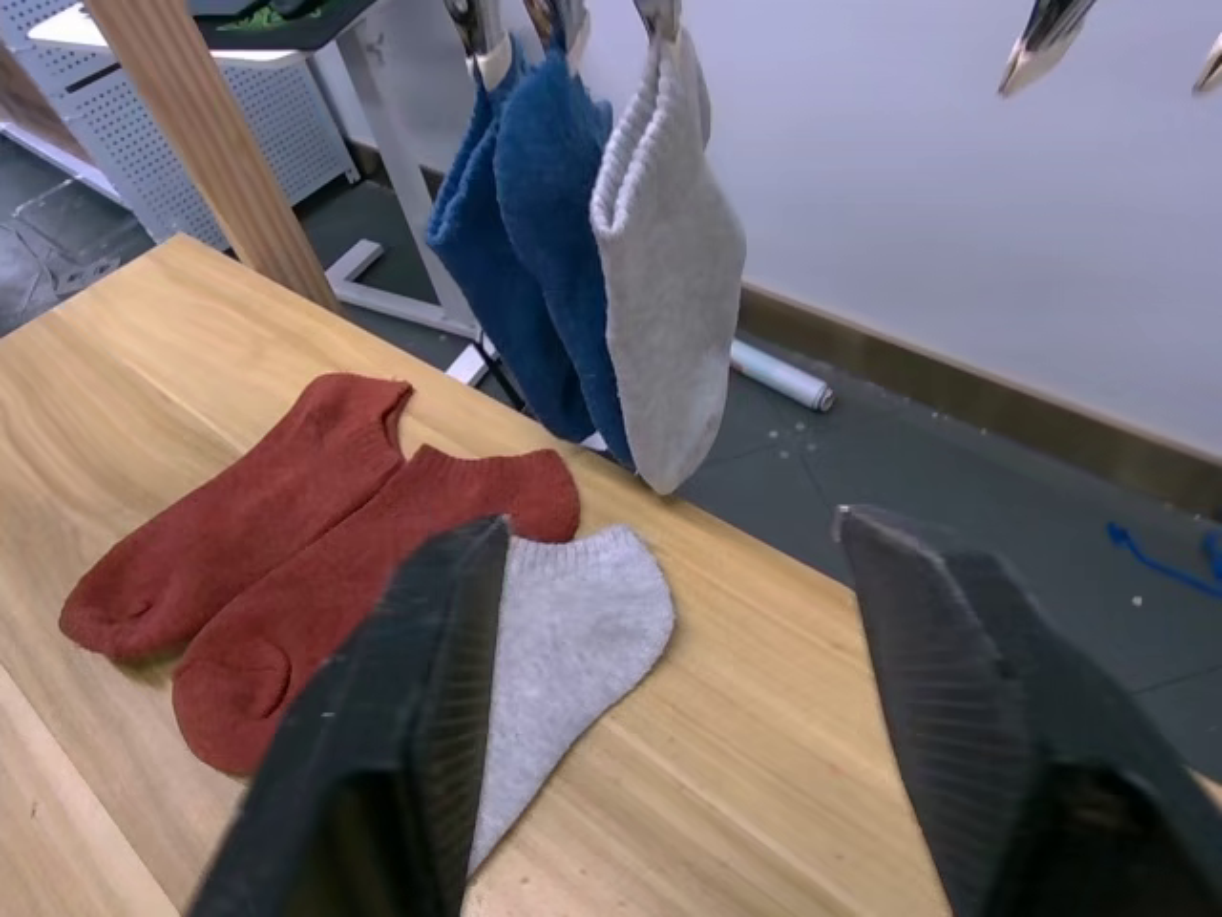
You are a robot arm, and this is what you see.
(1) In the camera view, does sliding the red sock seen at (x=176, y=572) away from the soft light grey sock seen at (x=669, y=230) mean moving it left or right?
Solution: left
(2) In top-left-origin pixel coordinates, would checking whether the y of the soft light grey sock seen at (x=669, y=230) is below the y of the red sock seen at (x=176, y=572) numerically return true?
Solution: yes
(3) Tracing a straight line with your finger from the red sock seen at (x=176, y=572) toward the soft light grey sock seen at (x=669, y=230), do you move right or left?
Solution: right
